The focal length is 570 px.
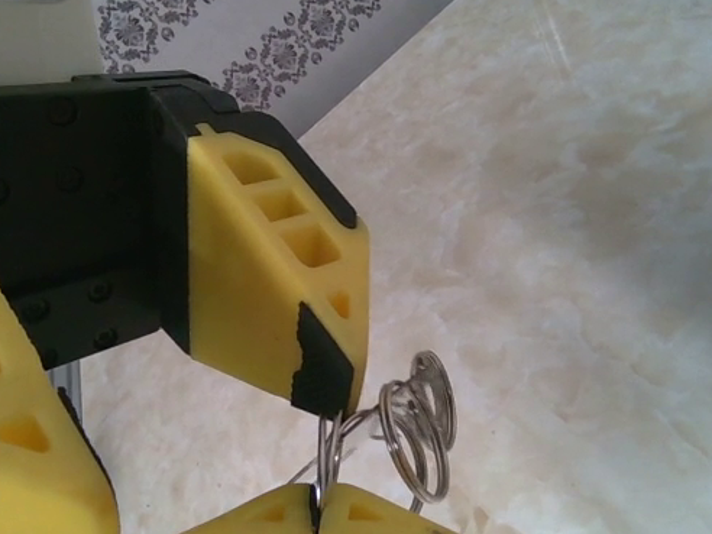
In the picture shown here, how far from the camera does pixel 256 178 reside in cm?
12.4

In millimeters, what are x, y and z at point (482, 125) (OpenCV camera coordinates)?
(109, -123, 510)

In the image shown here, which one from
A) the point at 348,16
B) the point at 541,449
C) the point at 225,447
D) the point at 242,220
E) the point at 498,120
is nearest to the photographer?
the point at 242,220

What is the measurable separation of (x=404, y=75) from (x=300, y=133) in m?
0.164

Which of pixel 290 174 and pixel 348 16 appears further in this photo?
pixel 348 16

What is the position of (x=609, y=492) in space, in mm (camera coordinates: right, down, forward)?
(121, 108, 273)

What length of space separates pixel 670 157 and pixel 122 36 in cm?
53.7

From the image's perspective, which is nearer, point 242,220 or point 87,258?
point 242,220

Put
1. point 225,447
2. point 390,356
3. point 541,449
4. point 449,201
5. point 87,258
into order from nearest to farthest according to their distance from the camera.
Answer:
point 87,258 → point 541,449 → point 390,356 → point 225,447 → point 449,201

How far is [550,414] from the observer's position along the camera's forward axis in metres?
0.313

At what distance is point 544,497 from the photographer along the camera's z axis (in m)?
0.287

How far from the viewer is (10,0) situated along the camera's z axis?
0.362ft

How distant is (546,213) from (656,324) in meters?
0.118

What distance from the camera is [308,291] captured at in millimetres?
102

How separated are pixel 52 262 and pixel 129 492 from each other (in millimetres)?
395

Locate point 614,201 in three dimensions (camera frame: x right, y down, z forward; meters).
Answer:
(0.167, -0.042, 0.383)

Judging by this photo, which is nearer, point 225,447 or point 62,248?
point 62,248

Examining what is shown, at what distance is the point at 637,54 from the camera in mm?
460

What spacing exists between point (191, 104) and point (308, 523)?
0.093 m

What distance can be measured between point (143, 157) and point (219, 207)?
0.034 meters

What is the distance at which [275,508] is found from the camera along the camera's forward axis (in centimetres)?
7.9

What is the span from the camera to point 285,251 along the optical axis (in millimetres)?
107

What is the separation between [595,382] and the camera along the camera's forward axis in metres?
0.312
